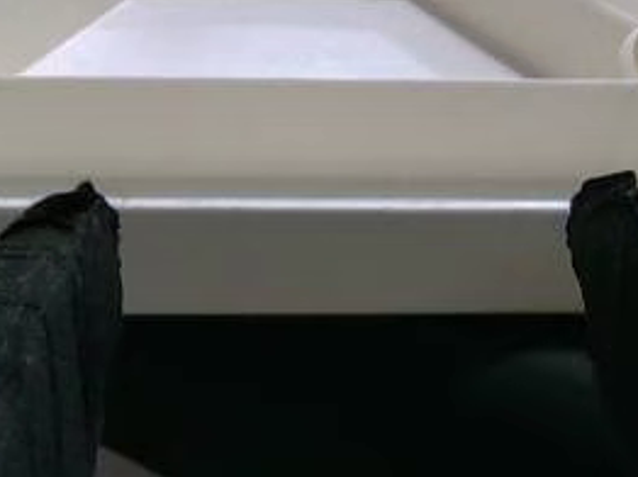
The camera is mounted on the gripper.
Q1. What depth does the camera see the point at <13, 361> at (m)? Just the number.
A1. 0.072

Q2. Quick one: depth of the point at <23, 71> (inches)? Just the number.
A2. 8.8

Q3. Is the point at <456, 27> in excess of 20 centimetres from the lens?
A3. Yes.

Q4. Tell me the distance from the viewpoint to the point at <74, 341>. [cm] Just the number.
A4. 8.6

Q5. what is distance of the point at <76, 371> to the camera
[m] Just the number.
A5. 0.087

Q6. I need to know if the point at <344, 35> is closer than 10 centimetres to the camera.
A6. No.

